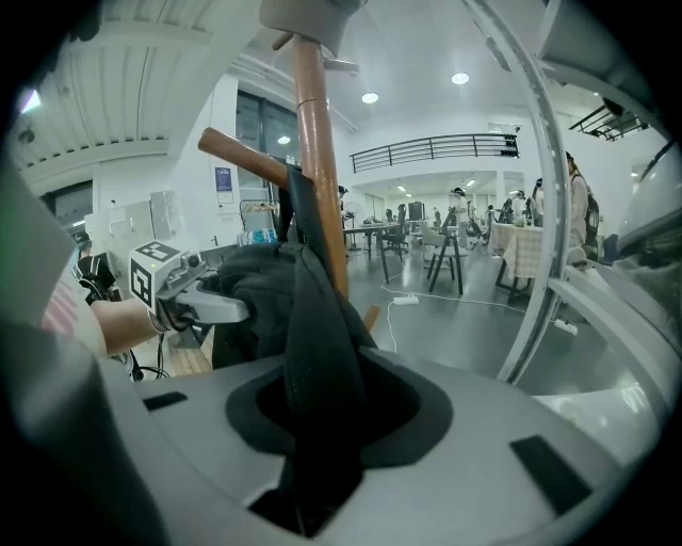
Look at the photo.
Prompt: depth from camera for pixel (x=439, y=331)
(A) 50.8 centimeters (B) 477.0 centimeters (C) 226.1 centimeters (D) 107.2 centimeters
Response: D

Prompt: Depth check: which is nearer the camera, pixel (x=245, y=162) or pixel (x=277, y=127)?
(A) pixel (x=277, y=127) (B) pixel (x=245, y=162)
Response: B

Prompt: closer to camera: pixel (x=245, y=303) or pixel (x=207, y=179)?
(A) pixel (x=207, y=179) (B) pixel (x=245, y=303)
Response: B

